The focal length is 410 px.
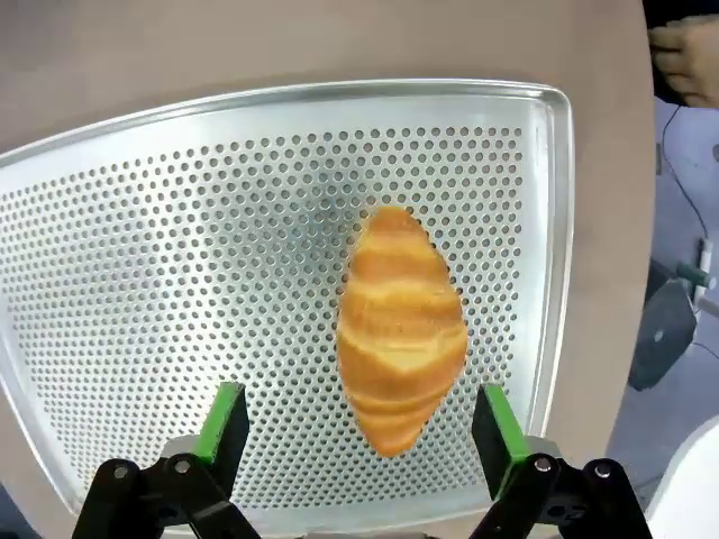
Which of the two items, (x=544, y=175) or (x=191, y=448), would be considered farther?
(x=544, y=175)

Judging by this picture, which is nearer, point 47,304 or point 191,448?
point 191,448

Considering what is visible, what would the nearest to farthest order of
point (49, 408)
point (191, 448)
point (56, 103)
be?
point (191, 448)
point (56, 103)
point (49, 408)

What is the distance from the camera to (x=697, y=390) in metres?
1.441

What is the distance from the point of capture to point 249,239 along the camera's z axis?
0.216 metres

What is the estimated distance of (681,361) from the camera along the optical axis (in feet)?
4.478

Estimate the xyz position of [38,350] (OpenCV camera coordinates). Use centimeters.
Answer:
(-22.8, 5.2, 22.3)

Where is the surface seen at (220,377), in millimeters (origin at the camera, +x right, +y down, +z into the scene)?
(-87, 62, 239)

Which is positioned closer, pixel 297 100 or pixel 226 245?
pixel 297 100

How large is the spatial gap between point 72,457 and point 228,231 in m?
0.240

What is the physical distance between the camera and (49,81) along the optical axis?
175 mm

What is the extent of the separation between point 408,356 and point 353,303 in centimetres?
3.6

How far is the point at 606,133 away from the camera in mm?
215

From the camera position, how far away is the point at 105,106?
7.30 inches

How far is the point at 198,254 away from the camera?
0.215 meters

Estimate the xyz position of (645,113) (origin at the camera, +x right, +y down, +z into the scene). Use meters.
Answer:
(0.192, -0.110, 0.213)

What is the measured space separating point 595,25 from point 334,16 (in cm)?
16.5

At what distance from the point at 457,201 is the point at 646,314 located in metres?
0.842

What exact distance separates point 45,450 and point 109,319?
160 mm

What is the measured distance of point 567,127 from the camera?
7.90 inches

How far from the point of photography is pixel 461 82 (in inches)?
7.48

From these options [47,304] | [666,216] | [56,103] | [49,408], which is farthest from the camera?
[666,216]

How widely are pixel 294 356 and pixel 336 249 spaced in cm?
6.9
